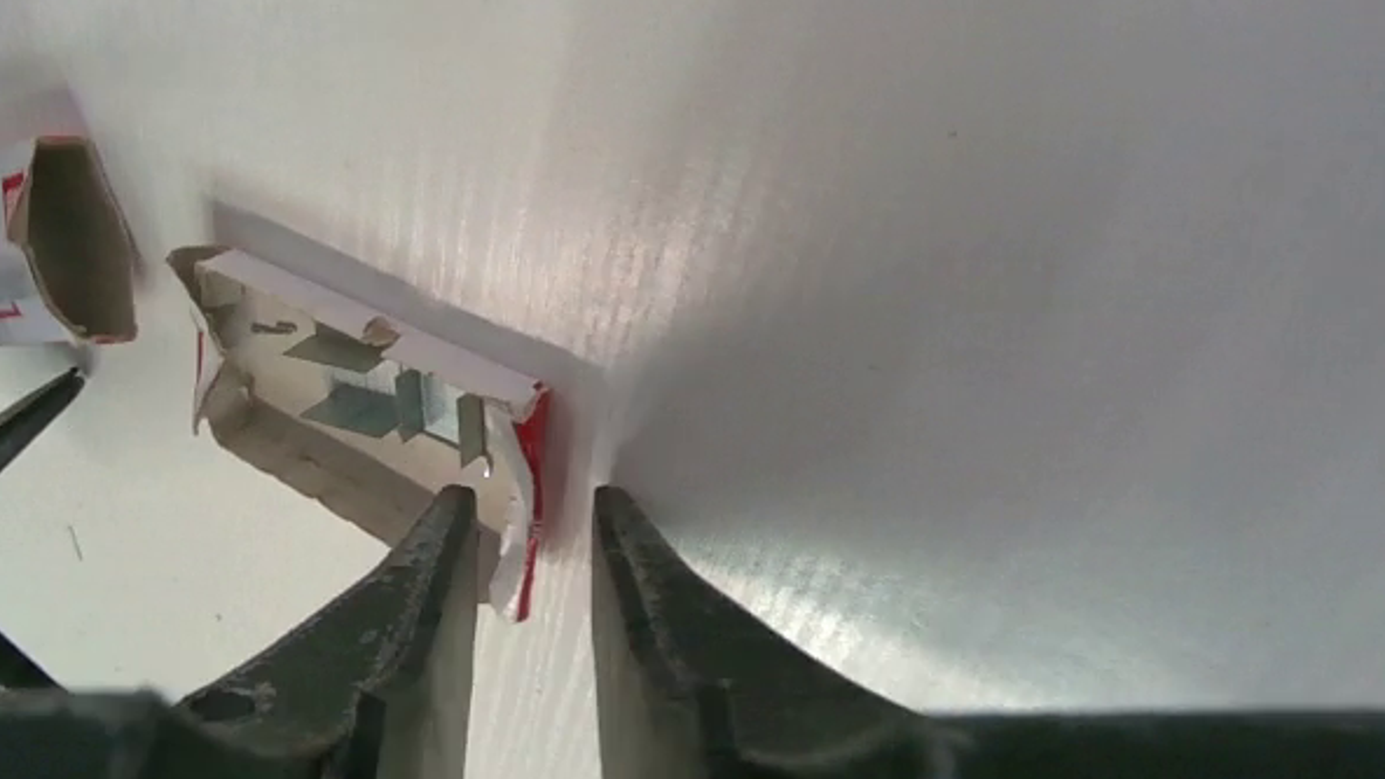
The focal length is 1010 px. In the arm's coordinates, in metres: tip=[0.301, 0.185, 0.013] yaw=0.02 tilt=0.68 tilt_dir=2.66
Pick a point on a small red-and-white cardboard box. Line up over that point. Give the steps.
Small red-and-white cardboard box: at (373, 412)
Spot straight below the gripper: (532, 504)
Error right in the picture ≈ -0.035 m
Error up in the picture ≈ 0.001 m
Picture right, in the arm's axes = (cos(yaw), sin(yaw)) = (cos(0.02), sin(0.02)) = (1.000, 0.020)
Picture up, in the arm's axes = (-sin(yaw), cos(yaw)) = (-0.020, 1.000)
Move = error right * picture right + error up * picture up = -0.035 * (1.000, 0.020) + 0.001 * (-0.020, 1.000) = (-0.035, 0.000) m
Goal = tip + move = (0.301, 0.185) + (-0.035, 0.000) = (0.266, 0.185) m
Length of the move = sqrt((-0.035)^2 + 0.000^2) = 0.035 m
Lined up already (within 0.02 m)? 0.035 >= 0.02, so no
